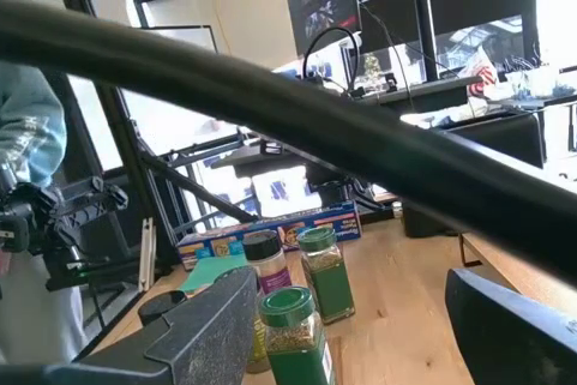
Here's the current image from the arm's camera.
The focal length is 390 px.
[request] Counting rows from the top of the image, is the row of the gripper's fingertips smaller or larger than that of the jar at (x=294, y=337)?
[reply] Smaller.
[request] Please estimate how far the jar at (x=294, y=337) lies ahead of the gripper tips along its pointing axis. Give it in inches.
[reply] Approx. 6.2 inches.
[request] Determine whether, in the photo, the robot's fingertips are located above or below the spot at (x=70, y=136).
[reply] Below.
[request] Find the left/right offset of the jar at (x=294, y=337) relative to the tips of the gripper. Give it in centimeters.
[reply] Left 2.6 centimeters.
